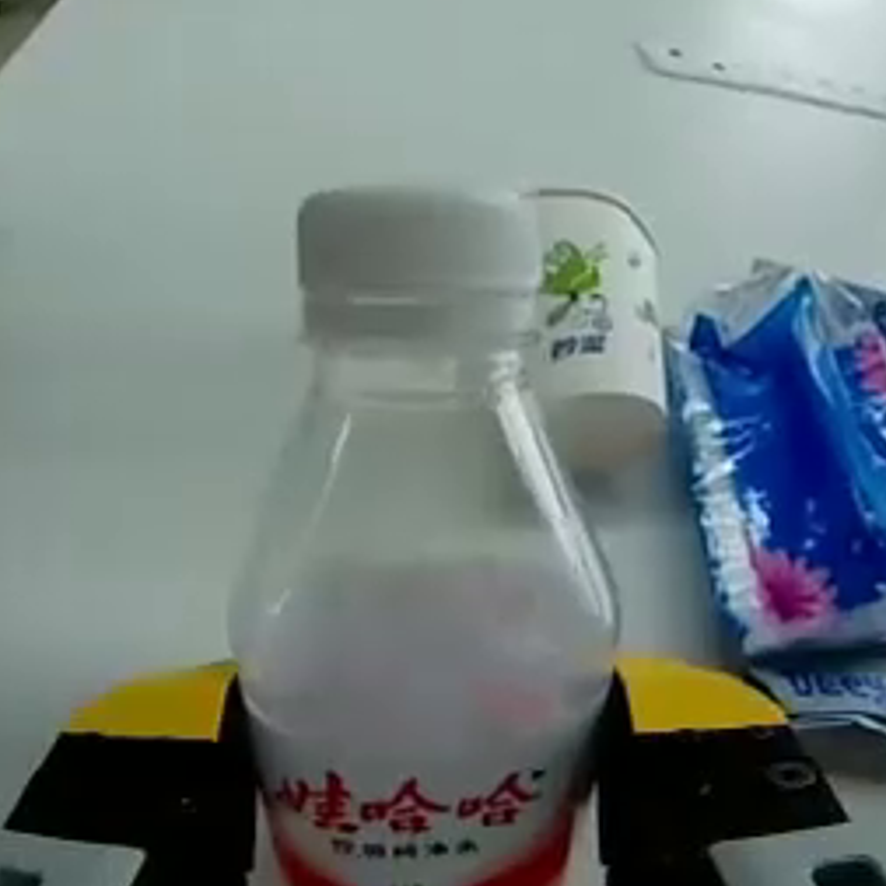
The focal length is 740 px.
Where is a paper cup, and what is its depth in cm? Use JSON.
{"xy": [597, 376], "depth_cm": 21.3}
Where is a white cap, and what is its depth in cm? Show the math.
Pixel: (393, 260)
Endpoints: (299, 262), (537, 262)
Apparent size = 537 − 299 = 238 px
Real size ≈ 2.9 cm
Distance from the camera = focal length × real size / apparent size = 740 × 2.9 / 238 = 9.0 cm
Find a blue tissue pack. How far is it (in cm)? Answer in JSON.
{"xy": [807, 464], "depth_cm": 22.3}
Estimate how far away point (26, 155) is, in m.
0.343
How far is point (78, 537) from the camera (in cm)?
21.0
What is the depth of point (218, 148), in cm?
35.9
